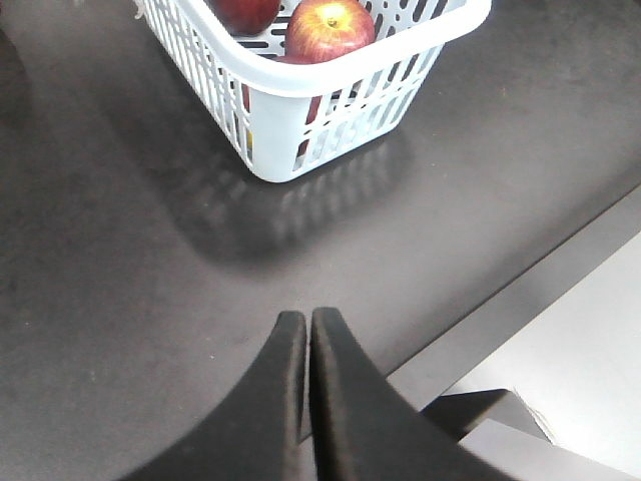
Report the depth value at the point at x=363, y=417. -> The point at x=363, y=417 sits about 73 millimeters away.
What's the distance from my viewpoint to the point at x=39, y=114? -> Close to 407 millimeters.
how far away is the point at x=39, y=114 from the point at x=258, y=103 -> I'd say 224 millimeters.
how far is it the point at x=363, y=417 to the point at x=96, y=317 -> Looks like 303 millimeters.
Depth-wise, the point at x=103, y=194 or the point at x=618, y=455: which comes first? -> The point at x=103, y=194 is closest.
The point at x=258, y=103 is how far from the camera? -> That's 294 millimeters.
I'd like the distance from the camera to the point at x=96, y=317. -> The point at x=96, y=317 sits about 332 millimeters away.
